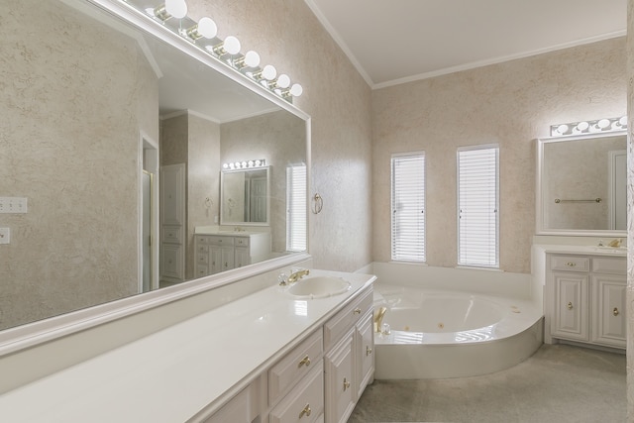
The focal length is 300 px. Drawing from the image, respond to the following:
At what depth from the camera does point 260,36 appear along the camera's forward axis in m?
1.82

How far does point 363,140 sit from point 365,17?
4.33ft

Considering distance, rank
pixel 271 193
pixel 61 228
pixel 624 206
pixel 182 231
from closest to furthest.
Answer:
pixel 61 228 < pixel 182 231 < pixel 271 193 < pixel 624 206

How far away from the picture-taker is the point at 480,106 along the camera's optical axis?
11.0 ft

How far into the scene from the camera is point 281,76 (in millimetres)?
1937

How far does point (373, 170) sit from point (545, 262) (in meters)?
2.07

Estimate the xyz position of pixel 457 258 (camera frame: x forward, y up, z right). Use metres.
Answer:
(3.50, -0.55, 1.66)

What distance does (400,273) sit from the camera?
3.77 metres

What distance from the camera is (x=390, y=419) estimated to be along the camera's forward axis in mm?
1819

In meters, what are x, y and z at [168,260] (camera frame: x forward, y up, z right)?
(1.22, -0.20, -0.61)

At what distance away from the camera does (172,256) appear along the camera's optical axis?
1.25 metres

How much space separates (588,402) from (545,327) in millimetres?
916

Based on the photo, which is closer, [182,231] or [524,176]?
[182,231]

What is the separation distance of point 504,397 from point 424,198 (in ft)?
7.20

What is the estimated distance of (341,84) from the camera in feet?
9.78

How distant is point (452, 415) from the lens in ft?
6.09

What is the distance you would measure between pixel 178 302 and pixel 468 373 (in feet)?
7.16

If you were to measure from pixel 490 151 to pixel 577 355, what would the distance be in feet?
6.90

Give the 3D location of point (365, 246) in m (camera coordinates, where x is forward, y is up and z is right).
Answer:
(3.65, -0.43, 0.59)

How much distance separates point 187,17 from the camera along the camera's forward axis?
1.29 metres

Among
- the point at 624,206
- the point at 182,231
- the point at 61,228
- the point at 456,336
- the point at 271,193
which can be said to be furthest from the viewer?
the point at 624,206

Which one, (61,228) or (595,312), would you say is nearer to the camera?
(61,228)
